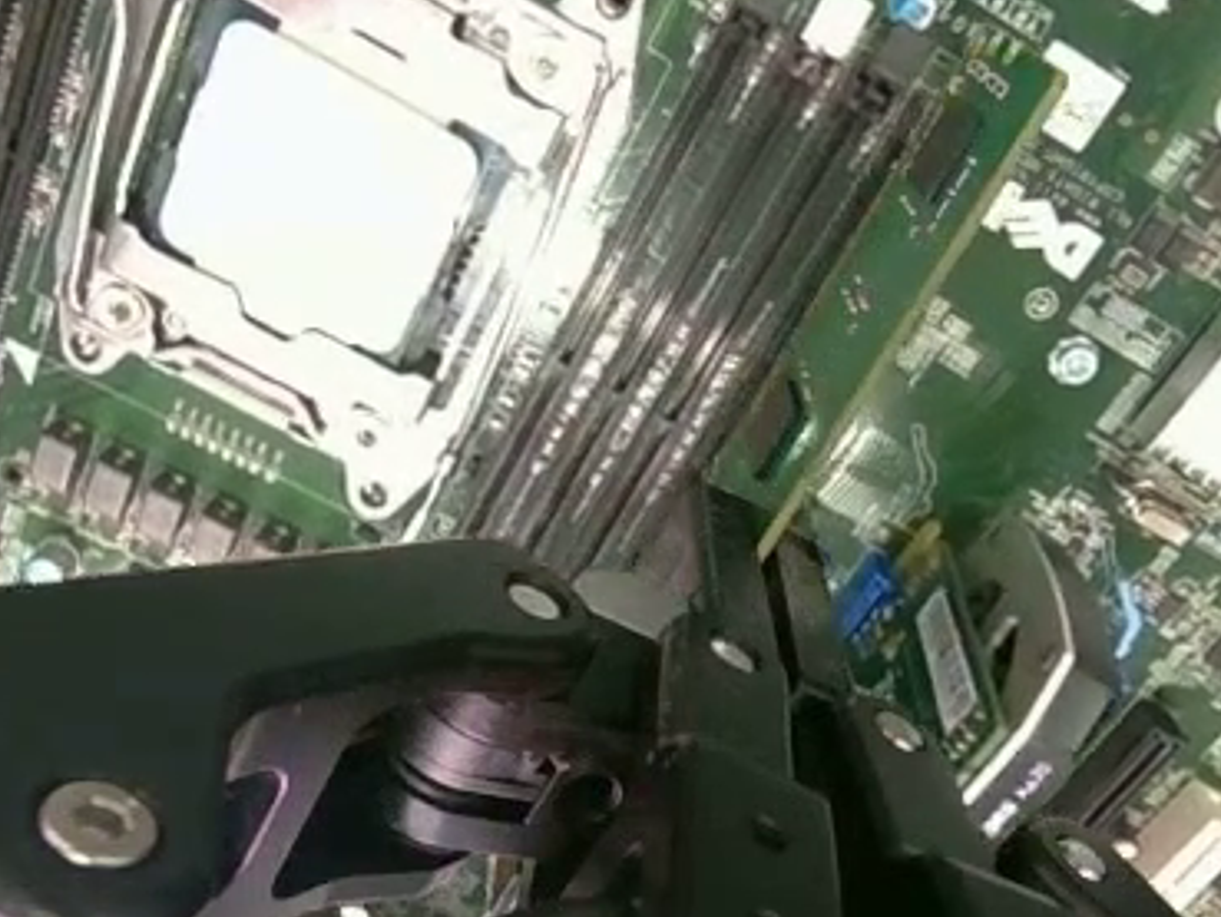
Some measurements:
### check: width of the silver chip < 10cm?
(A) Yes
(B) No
(A)

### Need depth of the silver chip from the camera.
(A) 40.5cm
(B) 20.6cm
(B)

